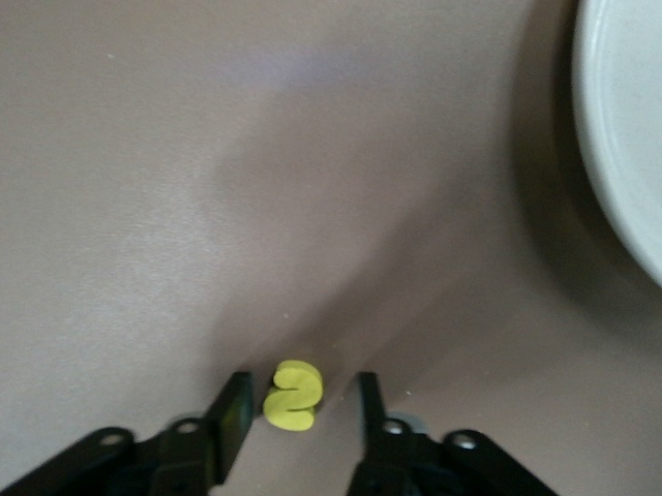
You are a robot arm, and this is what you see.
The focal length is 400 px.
What's the depth to pixel (557, 334)?
Answer: About 15.5 cm
Guess how far pixel (630, 321) is from the lens.
Answer: About 15.5 cm
Estimate the distance from the camera to pixel (462, 198).
Answer: About 14.7 cm
Distance between pixel (557, 334) and pixel (630, 321) please
Answer: About 2.9 cm
What's the z-distance of pixel (448, 395) from the camera?
Answer: About 15.7 cm
